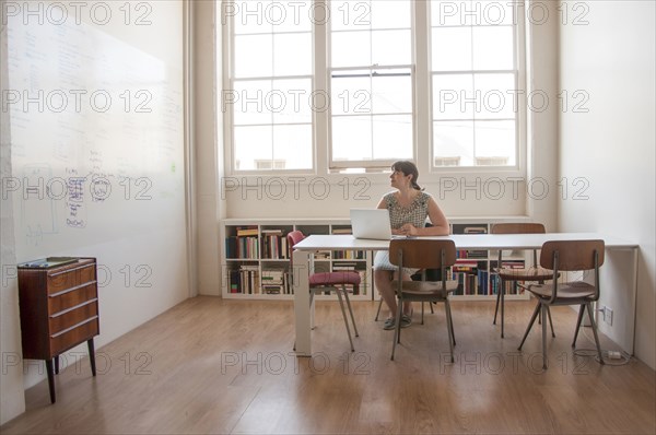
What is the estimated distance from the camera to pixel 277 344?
4273 mm

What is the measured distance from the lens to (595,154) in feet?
15.1

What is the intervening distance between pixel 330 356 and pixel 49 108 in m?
2.61

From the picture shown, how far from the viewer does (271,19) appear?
6266 mm

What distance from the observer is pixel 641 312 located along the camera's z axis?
3779 mm

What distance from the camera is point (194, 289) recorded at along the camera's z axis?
610 centimetres

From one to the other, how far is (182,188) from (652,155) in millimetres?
4354

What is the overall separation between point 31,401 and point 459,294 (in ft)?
13.3

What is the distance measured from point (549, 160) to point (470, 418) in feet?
12.1

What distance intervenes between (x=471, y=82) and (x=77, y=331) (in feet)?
15.5

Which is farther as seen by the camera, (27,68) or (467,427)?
(27,68)

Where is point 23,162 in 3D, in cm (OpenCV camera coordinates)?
(-191, -35, 339)

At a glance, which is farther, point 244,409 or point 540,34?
point 540,34

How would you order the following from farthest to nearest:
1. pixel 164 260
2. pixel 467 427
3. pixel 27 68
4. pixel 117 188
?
1. pixel 164 260
2. pixel 117 188
3. pixel 27 68
4. pixel 467 427

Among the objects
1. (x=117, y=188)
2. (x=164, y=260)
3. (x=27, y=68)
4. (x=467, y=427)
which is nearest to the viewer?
(x=467, y=427)

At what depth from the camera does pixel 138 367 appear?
12.4ft

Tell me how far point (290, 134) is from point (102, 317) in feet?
9.84

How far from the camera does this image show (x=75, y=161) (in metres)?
3.93

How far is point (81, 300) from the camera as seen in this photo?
3.42 metres

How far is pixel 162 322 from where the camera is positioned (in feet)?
16.3

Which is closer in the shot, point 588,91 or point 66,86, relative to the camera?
point 66,86

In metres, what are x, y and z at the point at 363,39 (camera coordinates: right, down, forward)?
(0.41, -2.03, 6.17)

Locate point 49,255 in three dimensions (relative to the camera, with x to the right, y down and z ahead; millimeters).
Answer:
(-1876, 254, 3637)
